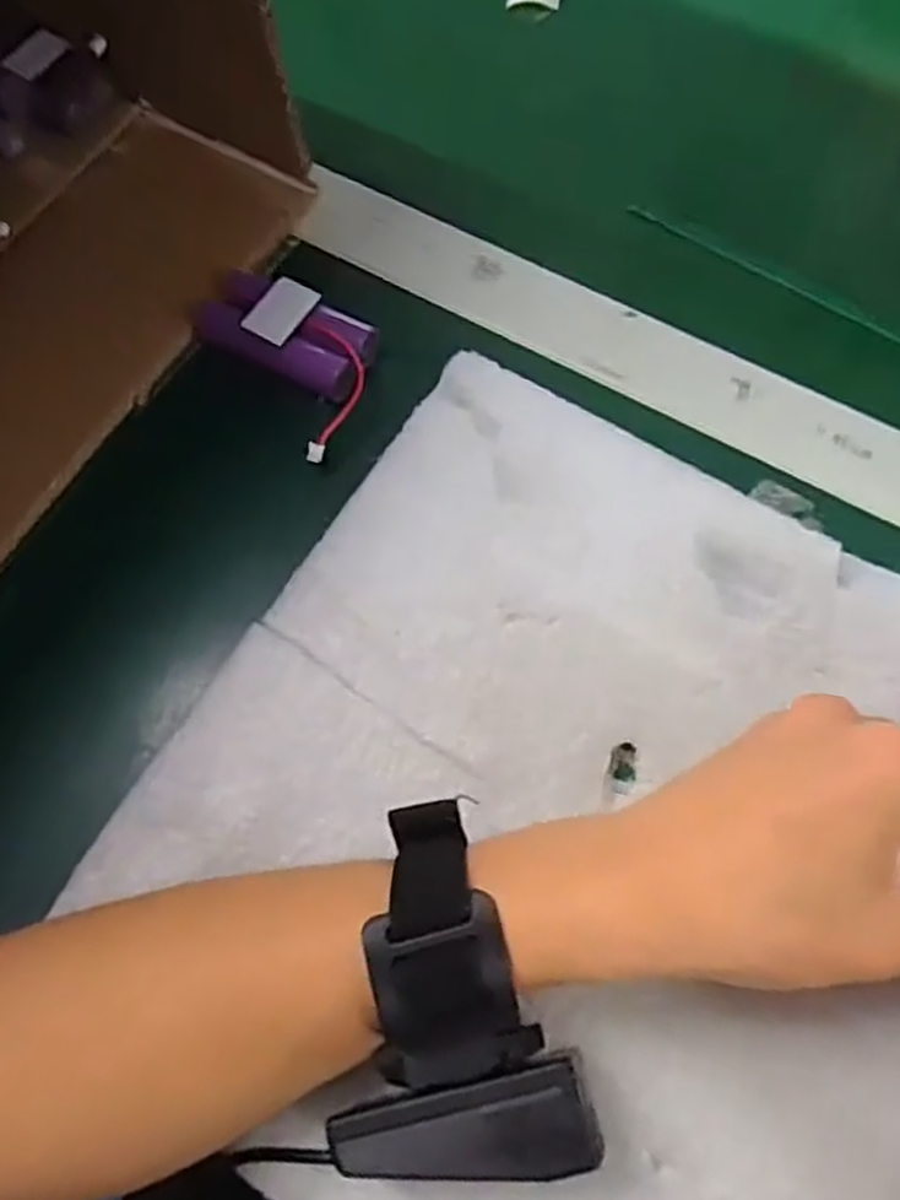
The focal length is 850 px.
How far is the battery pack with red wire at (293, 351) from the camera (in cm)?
35.1
